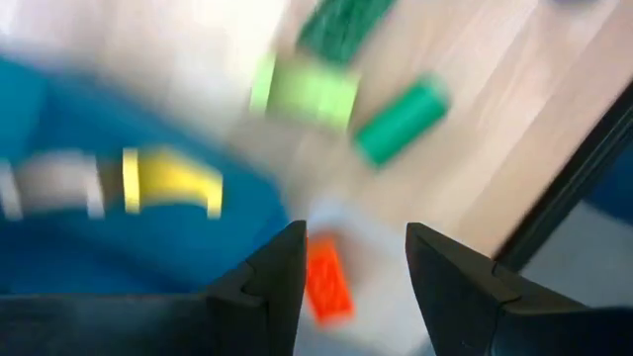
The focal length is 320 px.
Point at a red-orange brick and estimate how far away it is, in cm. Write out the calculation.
Position in the image: (328, 282)
Opposite edges: (312, 235), (337, 323)
Span in pixels = sqrt((337 - 312)^2 + (323 - 235)^2) = 91 px
Physical span ≈ 7.5 cm
Distance = focal length * physical span / span in pixels = 320 * 7.5 / 91 = 26.4 cm
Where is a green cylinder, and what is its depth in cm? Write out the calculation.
Position in the image: (402, 121)
Opposite edges: (364, 152), (442, 89)
Span in pixels = sqrt((442 - 364)^2 + (152 - 89)^2) = 100 px
Physical span ≈ 6.1 cm
Distance = focal length * physical span / span in pixels = 320 * 6.1 / 100 = 19.5 cm
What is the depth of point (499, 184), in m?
0.247
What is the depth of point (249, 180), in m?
0.232
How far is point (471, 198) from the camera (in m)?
0.249
